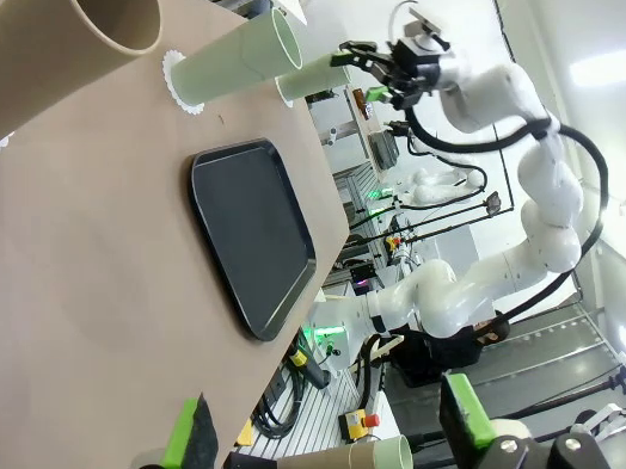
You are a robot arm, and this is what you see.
Question: How far from the camera would you say the tan-brown cup located at [62, 42] is?
Answer: 0.17 m

Question: Can you tell if pixel [5, 434] is more than 0.46 m away from the camera? Write 1 for yes and 0 for no.
Answer: 0

Question: Which is farther from the spot the photo was taken from, pixel [621, 448] or pixel [546, 34]?
Answer: pixel [546, 34]

Question: what's the real distance the tan-brown cup located at [62, 42] to pixel [417, 365]
Answer: 3.12 m

Question: Range to pixel [116, 221]?
Answer: 0.36 m

Question: How far from the camera would you say pixel [550, 7] is?
Answer: 2.93 m

